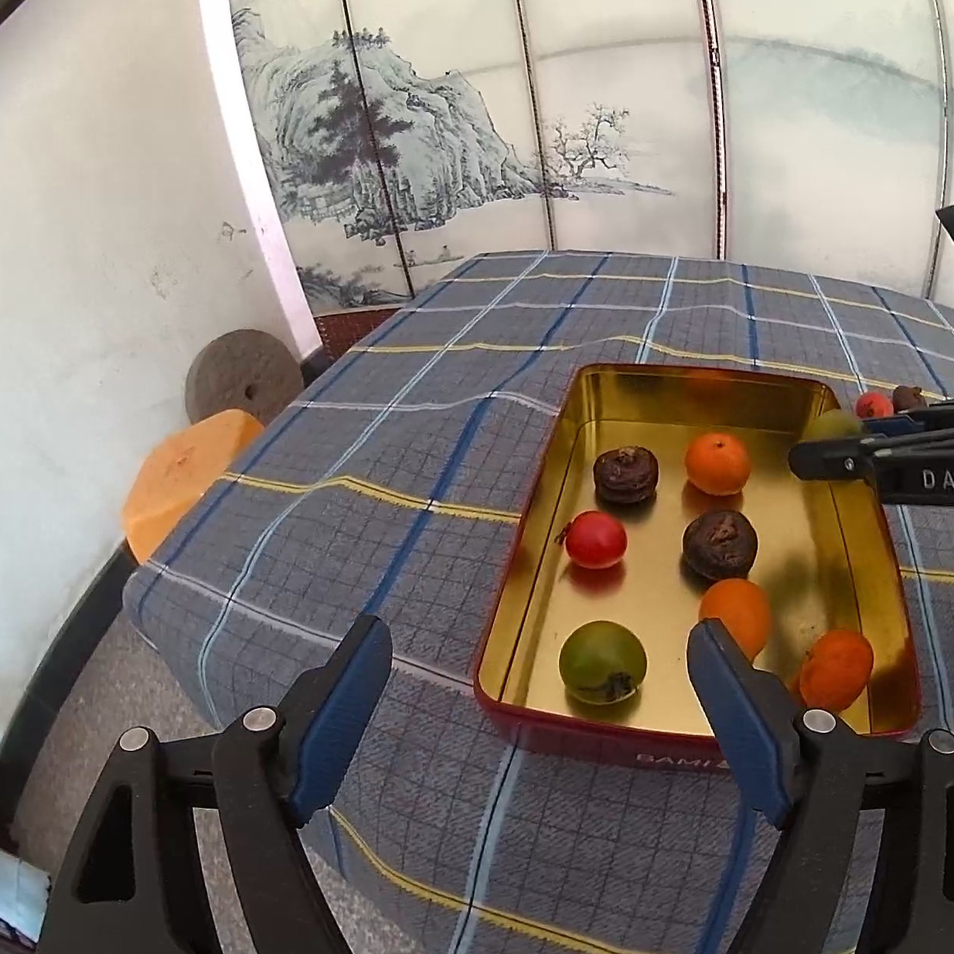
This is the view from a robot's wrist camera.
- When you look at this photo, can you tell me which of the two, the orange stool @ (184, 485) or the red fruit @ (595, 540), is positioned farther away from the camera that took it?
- Farther: the orange stool
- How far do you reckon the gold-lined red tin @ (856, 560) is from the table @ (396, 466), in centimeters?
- It's about 30.0 centimeters.
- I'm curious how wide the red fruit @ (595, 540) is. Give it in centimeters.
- I'd say 3.3 centimeters.
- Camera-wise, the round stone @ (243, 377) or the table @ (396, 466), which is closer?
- The closer one is the table.
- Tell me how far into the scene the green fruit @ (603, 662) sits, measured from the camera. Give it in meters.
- Approximately 0.180 meters.
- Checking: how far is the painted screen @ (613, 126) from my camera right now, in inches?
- Maybe 32.5 inches.
